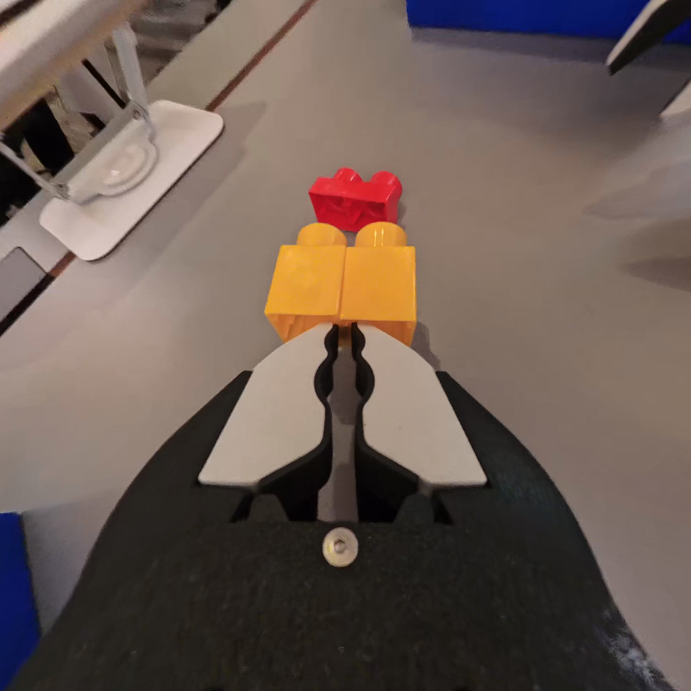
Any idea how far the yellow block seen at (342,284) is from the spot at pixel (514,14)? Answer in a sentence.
I get 33.9 cm.
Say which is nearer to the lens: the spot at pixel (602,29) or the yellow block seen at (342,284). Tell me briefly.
Looks like the yellow block seen at (342,284).
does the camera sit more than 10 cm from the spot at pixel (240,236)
Yes
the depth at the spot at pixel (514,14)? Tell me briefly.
26.0 cm, roughly.
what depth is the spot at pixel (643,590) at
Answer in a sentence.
The camera is 12.6 cm from the spot at pixel (643,590).
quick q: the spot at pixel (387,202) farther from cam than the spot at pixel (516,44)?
No
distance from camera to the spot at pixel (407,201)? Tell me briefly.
Somewhere near 23.3 cm.
